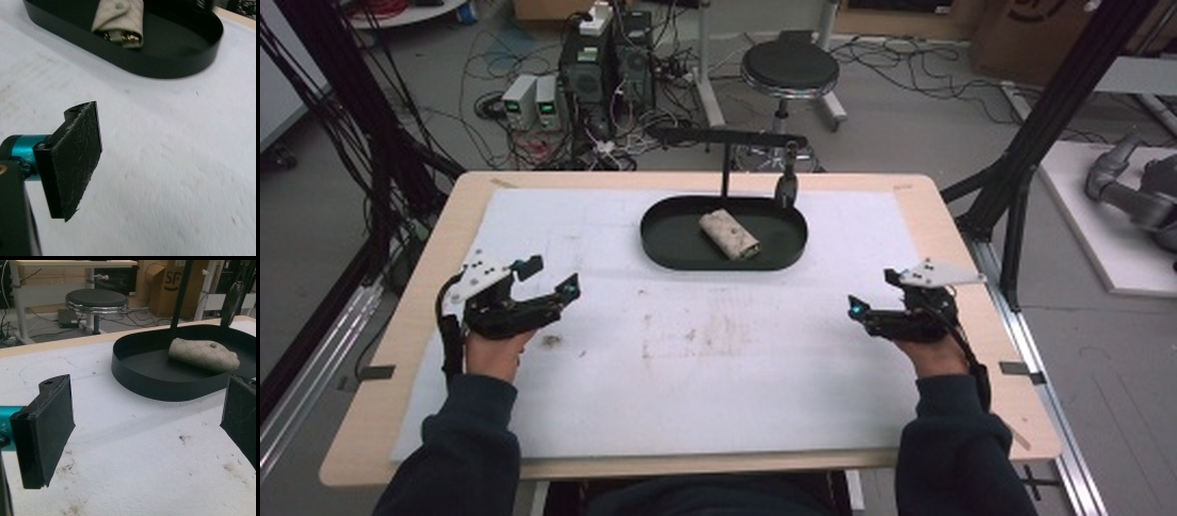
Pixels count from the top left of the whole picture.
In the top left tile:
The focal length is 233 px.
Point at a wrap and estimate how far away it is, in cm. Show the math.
Location: (120, 20)
Opposite edges: (93, 24), (142, 24)
Apparent size = 142 − 93 = 49 px
Actual size ≈ 6.1 cm
Distance from the camera = focal length × actual size ÷ apparent size = 233 × 6.1 ÷ 49 = 29.0 cm
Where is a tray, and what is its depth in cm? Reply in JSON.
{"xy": [173, 64], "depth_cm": 24.7}
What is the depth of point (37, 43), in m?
0.286
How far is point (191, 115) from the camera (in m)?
0.231
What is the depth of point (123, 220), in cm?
16.2
